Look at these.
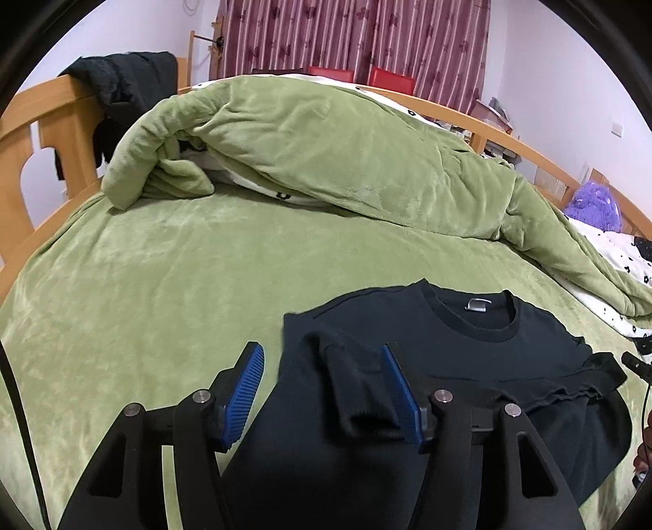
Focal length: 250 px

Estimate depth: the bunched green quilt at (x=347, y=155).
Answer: The depth is 421 mm.
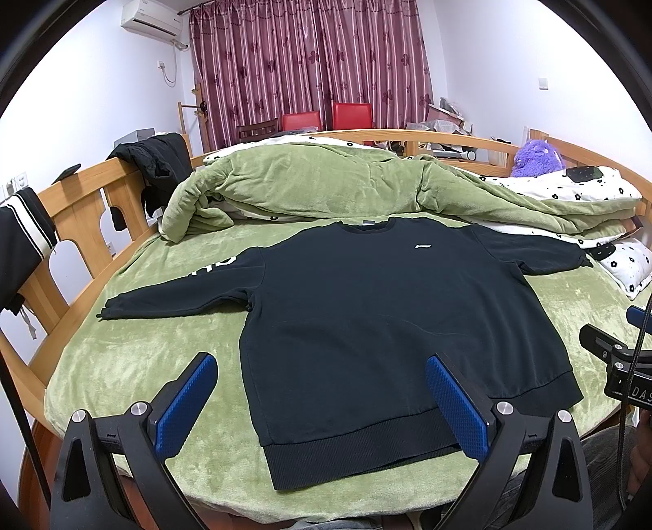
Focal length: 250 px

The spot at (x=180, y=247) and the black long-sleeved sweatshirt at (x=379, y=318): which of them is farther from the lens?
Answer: Probably the spot at (x=180, y=247).
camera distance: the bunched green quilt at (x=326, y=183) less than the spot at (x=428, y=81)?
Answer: Yes
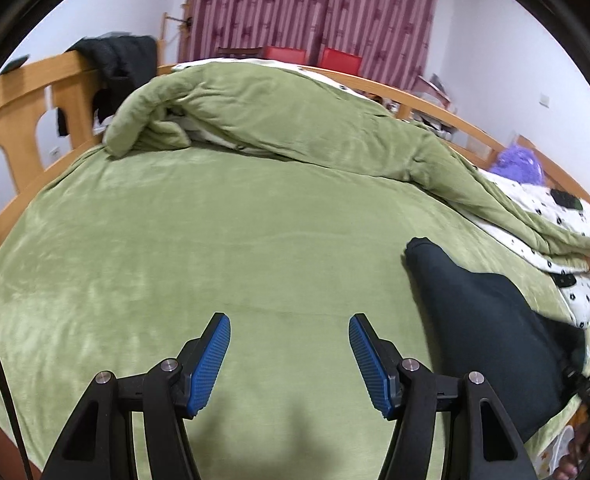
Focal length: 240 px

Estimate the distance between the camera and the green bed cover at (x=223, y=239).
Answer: Around 352 mm.
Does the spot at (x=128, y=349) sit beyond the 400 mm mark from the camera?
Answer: No
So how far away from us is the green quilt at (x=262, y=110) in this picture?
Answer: The green quilt at (x=262, y=110) sits about 568 mm away.
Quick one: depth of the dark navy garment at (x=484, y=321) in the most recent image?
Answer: Its depth is about 225 mm.
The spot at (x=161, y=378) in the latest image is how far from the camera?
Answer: Estimated at 61 mm.
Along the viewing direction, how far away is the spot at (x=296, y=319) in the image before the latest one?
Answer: Maybe 409 mm.
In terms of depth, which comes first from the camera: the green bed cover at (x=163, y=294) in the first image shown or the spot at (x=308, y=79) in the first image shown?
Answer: The green bed cover at (x=163, y=294) in the first image shown, by the look of it.
